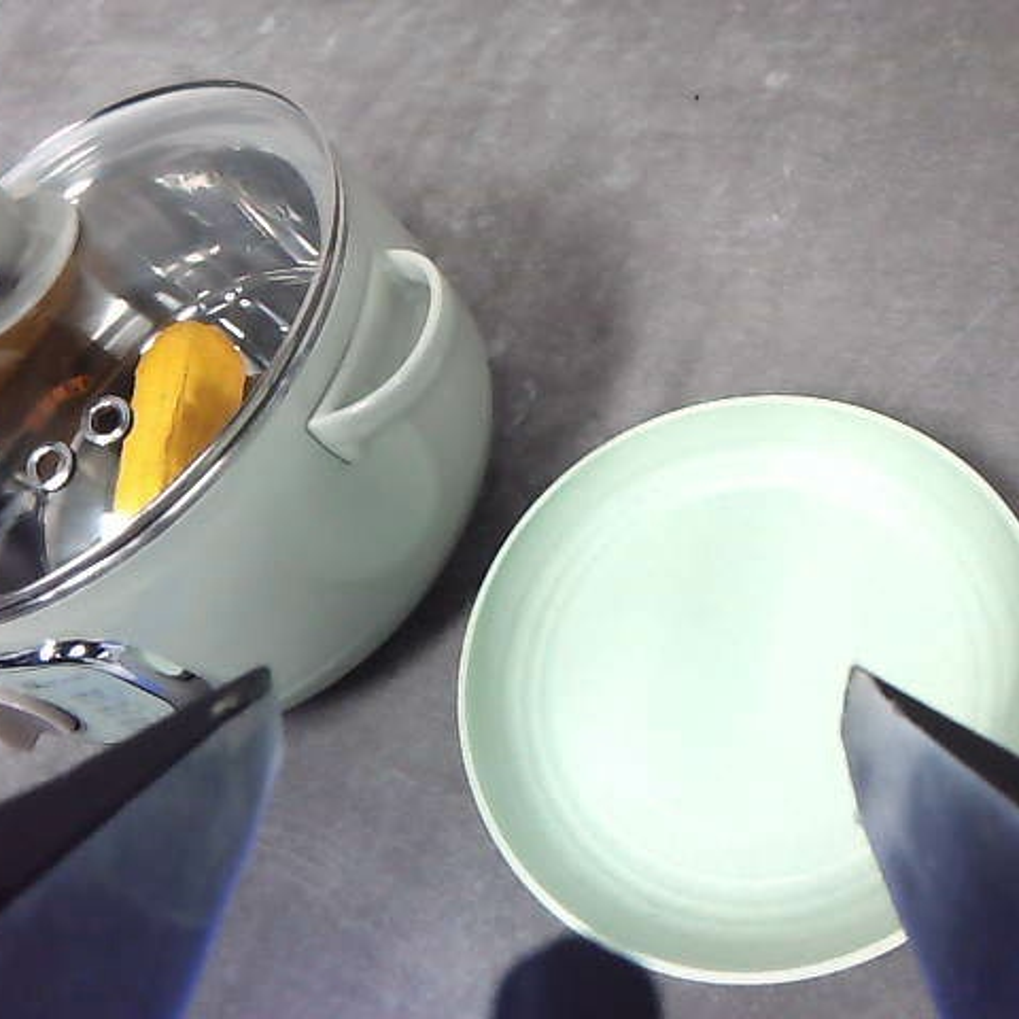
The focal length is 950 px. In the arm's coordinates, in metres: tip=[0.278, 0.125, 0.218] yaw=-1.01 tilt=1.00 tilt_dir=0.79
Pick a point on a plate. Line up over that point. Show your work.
Plate: pixel (756, 682)
Going straight down, the gripper lands at: (772, 940)
Offset right in the image ≈ 0.004 m
Offset up in the image ≈ 0.084 m
Image right, in the arm's axes = (cos(yaw), sin(yaw)) = (cos(-1.01), sin(-1.01)) = (0.532, -0.847)
Image up, in the arm's axes = (-sin(yaw), cos(yaw)) = (0.847, 0.532)
Move = offset right · image right + offset up · image up = 0.004 · (0.532, -0.847) + 0.084 · (0.847, 0.532) = (0.073, 0.041) m
New position = tip + move = (0.278, 0.125) + (0.073, 0.041) = (0.351, 0.166) m
Distance to move = √(0.073² + 0.041²) = 0.084 m
Lined up already (within 0.02 m)? 0.084 ≥ 0.02, so no
